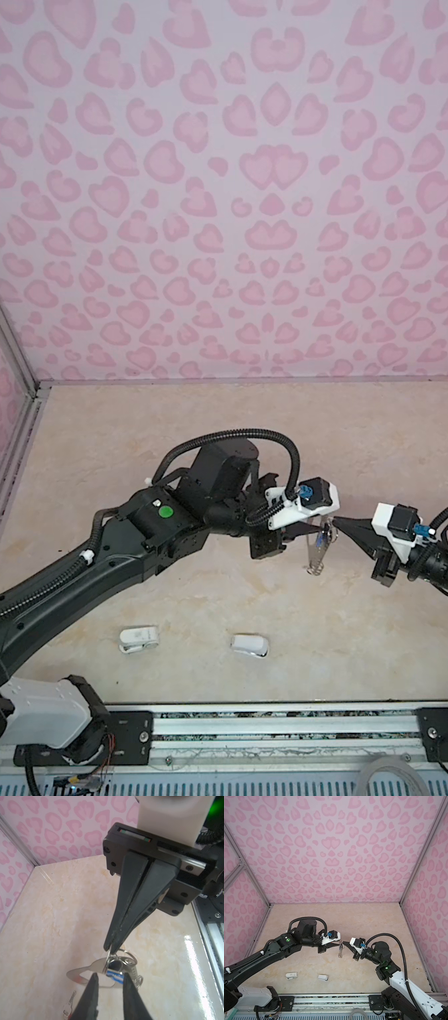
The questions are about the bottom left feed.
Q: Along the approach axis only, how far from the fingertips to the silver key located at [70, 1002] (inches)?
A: It's 4.9 in.
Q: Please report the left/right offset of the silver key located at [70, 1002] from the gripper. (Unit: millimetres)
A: Estimate: 95 mm left.
